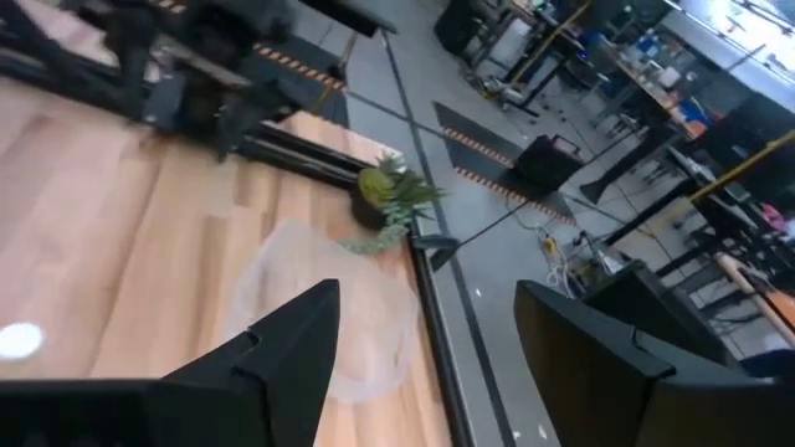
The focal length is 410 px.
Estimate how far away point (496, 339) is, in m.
2.04
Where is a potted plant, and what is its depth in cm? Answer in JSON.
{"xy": [390, 191], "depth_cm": 63.8}
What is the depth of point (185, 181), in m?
0.53
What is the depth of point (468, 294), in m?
2.15
